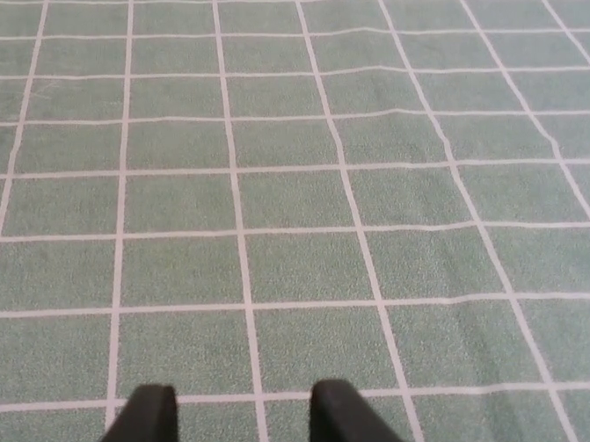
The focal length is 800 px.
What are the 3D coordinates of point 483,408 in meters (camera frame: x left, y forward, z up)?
(-0.060, 0.265, -0.061)

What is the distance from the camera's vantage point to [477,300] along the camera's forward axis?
0.987ft

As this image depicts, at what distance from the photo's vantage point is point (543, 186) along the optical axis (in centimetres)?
35.4

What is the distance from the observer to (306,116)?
1.256 ft

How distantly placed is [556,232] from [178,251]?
15.1 centimetres

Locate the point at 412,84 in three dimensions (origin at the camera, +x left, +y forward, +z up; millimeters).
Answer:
(-58, 409, 68)

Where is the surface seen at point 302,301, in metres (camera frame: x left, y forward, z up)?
(-0.003, 0.294, -0.030)

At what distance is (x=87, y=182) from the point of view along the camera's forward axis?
33.4cm

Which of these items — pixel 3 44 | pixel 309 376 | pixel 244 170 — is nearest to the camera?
pixel 309 376

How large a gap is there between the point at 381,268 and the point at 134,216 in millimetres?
100

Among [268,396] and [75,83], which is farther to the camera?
[75,83]

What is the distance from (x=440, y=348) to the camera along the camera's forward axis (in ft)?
0.928

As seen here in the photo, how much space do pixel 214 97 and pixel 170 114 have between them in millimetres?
26

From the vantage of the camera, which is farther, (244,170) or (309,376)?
(244,170)

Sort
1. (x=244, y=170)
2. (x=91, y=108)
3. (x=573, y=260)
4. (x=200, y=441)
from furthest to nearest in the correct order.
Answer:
(x=91, y=108)
(x=244, y=170)
(x=573, y=260)
(x=200, y=441)

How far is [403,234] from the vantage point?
12.80 inches

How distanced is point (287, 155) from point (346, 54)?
0.311 feet

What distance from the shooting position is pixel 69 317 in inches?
10.92

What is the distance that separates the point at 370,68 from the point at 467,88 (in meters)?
0.049

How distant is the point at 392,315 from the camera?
0.959 feet

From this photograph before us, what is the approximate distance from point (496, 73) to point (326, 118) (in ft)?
0.323

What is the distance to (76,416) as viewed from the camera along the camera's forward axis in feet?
0.812

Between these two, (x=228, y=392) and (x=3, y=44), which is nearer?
(x=228, y=392)
